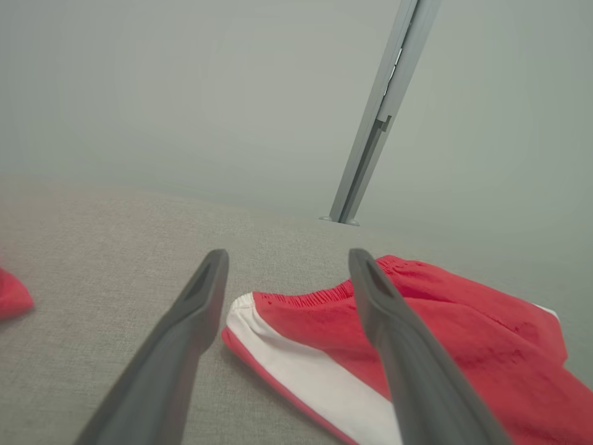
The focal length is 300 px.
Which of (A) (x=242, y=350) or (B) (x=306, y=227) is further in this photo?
(B) (x=306, y=227)

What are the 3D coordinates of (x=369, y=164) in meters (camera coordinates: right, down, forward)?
(0.172, -0.135, 0.716)

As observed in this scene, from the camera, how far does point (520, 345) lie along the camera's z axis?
7.72 inches

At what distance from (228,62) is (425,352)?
0.64 m

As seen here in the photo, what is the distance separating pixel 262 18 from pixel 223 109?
0.576 ft

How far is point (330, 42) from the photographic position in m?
0.58

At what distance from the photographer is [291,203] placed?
2.419ft

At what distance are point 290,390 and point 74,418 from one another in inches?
4.65

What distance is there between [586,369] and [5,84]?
0.97m

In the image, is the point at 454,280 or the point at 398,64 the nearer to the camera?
the point at 454,280

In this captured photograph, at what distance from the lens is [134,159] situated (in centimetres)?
64.9

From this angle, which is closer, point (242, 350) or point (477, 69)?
point (242, 350)

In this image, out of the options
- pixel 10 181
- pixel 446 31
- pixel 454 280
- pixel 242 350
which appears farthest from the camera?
pixel 446 31

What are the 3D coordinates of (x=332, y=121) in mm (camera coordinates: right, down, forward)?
(78, -216, 657)

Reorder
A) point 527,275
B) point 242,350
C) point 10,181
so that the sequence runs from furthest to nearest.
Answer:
1. point 527,275
2. point 10,181
3. point 242,350

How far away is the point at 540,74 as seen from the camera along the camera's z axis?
0.64m

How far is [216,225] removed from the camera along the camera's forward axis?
1.161ft

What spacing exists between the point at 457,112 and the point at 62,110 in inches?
32.28

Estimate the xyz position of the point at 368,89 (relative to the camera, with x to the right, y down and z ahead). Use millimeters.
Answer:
(149, -274, 635)

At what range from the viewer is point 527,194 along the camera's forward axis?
0.78 m

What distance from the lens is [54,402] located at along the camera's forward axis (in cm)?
15.3

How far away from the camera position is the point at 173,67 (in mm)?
574

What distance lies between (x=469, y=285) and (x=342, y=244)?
15.6 cm
